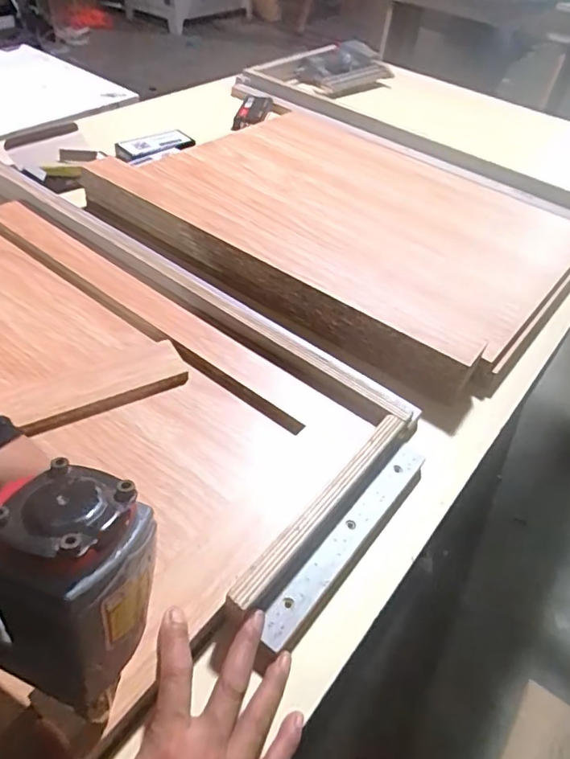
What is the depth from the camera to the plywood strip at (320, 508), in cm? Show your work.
Edges: (405, 424), (232, 613)
Actual size across the view ≈ 21.1 cm
Apparent size = sqrt((405 - 232)^2 + (613 - 424)^2) = 256 px
Focal length ≈ 530 px
Distance from the camera = focal length * actual size / apparent size = 530 * 21.1 / 256 = 43.7 cm
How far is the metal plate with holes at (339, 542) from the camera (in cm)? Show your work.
Edges: (413, 450), (265, 647)
Actual size across the view ≈ 19.9 cm
Apparent size = sqrt((413 - 265)^2 + (647 - 450)^2) = 246 px
Distance from the camera = focal length * actual size / apparent size = 530 * 19.9 / 246 = 42.9 cm
